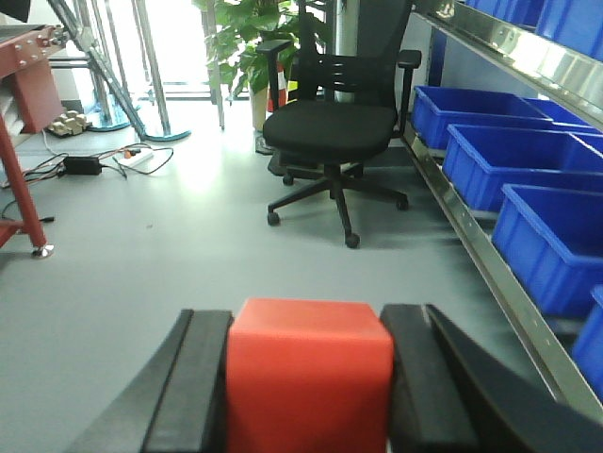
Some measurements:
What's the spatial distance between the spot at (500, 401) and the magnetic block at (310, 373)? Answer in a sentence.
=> The magnetic block at (310, 373) lies at a distance from the spot at (500, 401) of about 3 cm.
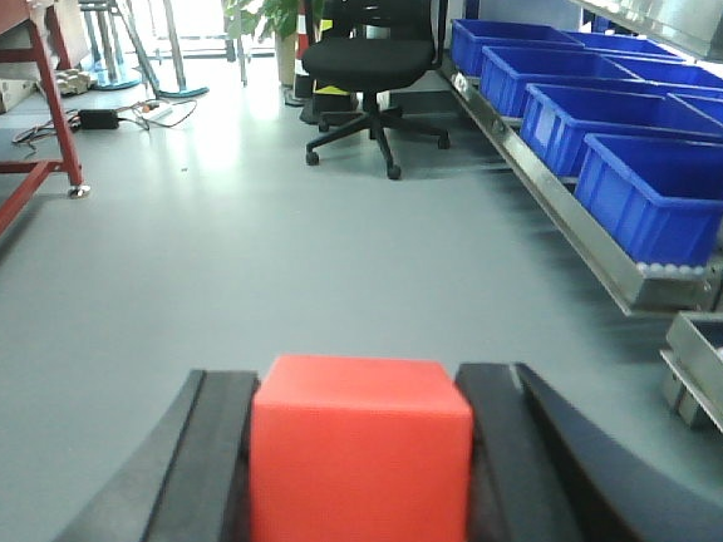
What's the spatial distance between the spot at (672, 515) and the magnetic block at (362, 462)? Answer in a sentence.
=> The magnetic block at (362, 462) lies at a distance from the spot at (672, 515) of about 4 cm.
